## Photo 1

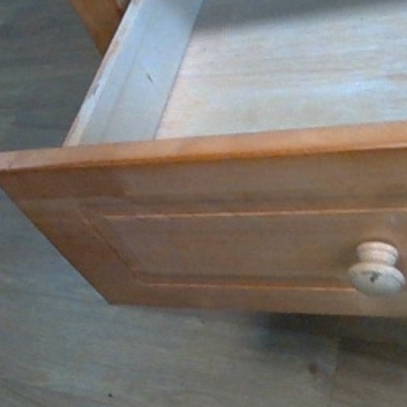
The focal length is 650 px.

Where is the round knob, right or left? right
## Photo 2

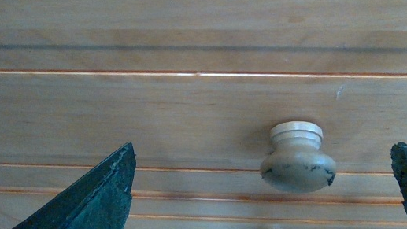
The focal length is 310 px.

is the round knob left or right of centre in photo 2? right
